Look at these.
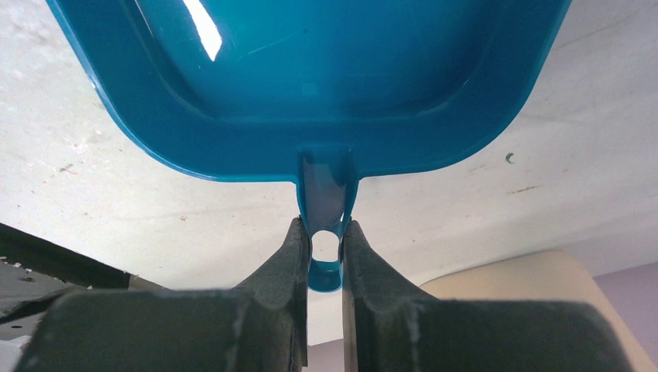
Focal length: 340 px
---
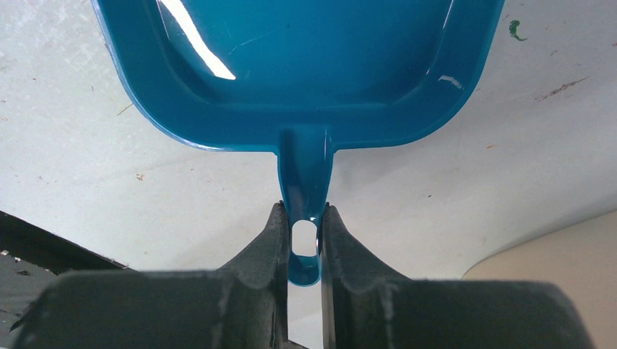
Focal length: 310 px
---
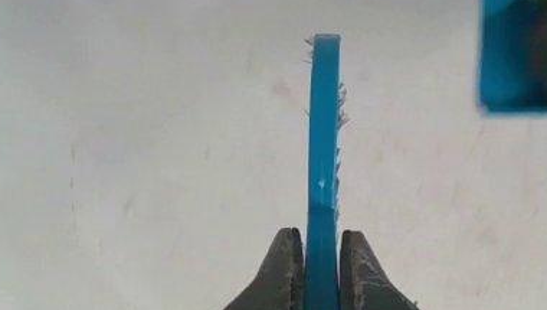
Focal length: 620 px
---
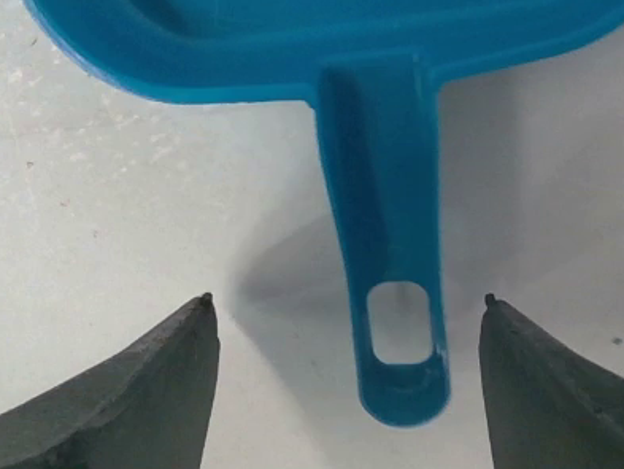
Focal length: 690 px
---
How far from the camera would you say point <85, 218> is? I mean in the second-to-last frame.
about 404 millimeters

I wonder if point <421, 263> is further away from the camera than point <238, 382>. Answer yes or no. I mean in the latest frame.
no

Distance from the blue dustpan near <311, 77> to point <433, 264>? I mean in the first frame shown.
about 242 millimeters

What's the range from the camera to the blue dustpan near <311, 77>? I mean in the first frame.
about 114 millimeters

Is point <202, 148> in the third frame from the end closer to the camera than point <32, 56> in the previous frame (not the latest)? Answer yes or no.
yes

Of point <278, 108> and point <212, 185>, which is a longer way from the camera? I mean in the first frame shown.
point <212, 185>

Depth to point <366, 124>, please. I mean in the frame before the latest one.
about 412 millimeters

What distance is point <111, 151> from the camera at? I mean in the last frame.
about 150 millimeters

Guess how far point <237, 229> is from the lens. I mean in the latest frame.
about 154 millimeters

